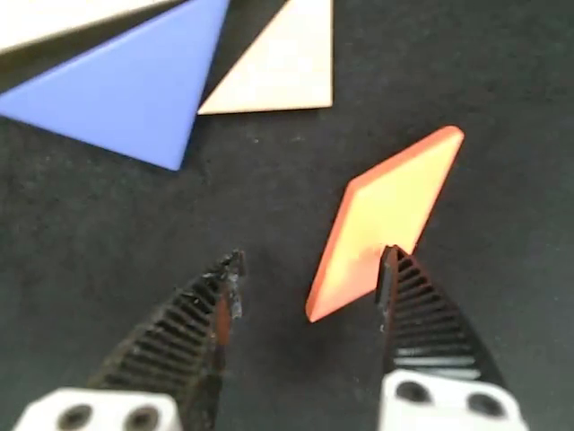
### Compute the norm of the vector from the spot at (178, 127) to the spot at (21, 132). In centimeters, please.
4.2 cm

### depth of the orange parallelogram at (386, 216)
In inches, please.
5.1 in

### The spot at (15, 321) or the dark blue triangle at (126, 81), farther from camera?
the spot at (15, 321)

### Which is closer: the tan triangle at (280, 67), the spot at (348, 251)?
the tan triangle at (280, 67)

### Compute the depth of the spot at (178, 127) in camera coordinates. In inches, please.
4.3 in

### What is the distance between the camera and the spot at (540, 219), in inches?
5.9 in

